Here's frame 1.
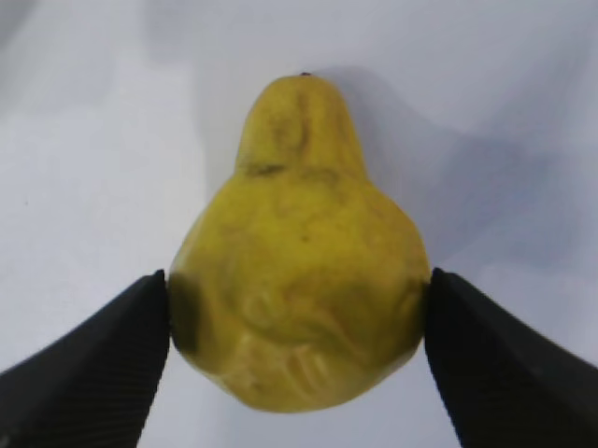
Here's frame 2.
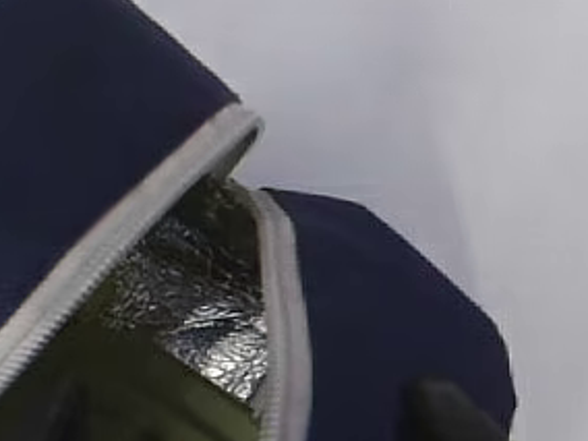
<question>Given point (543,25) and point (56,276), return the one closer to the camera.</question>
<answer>point (56,276)</answer>
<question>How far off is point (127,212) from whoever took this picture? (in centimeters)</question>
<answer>17.9</answer>
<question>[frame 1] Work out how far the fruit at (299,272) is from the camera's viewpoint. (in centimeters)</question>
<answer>9.9</answer>
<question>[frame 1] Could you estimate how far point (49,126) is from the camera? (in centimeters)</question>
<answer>14.5</answer>
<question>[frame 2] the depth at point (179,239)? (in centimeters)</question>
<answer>39.7</answer>
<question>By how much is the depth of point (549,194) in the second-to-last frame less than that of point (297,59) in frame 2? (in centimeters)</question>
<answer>26.2</answer>
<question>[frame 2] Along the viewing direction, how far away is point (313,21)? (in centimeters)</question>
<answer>44.1</answer>
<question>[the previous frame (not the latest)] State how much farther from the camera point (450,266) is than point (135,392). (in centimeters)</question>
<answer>8.1</answer>
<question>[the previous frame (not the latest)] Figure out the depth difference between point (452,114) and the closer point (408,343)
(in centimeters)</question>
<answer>5.0</answer>
